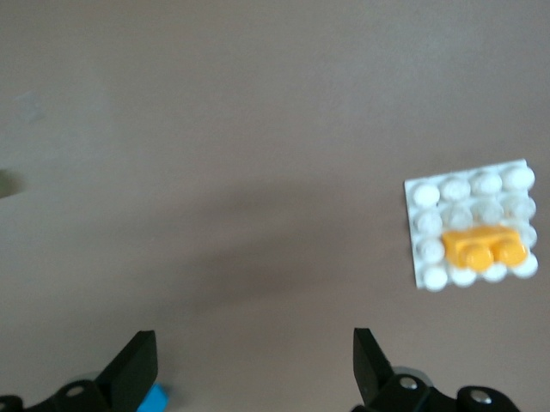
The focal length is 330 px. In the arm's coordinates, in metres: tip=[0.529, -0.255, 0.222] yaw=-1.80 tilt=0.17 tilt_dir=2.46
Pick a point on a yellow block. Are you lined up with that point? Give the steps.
Yellow block: at (483, 247)
Spot straight below the gripper: (283, 215)
Offset right in the image ≈ 0.200 m
Offset up in the image ≈ -0.019 m
Image right, in the arm's axes = (cos(yaw), sin(yaw)) = (cos(-1.80), sin(-1.80)) = (-0.227, -0.974)
Image up, in the arm's axes = (-sin(yaw), cos(yaw)) = (0.974, -0.227)
Move = offset right × image right + offset up × image up = 0.200 × (-0.227, -0.974) + (-0.019) × (0.974, -0.227) = (-0.064, -0.190) m
Target = tip + move = (0.529, -0.255) + (-0.064, -0.190) = (0.465, -0.445) m
Length of the move = √((-0.064)² + (-0.190)²) = 0.200 m
Lined up (within 0.02 m)? 0.200 ≥ 0.02, so no
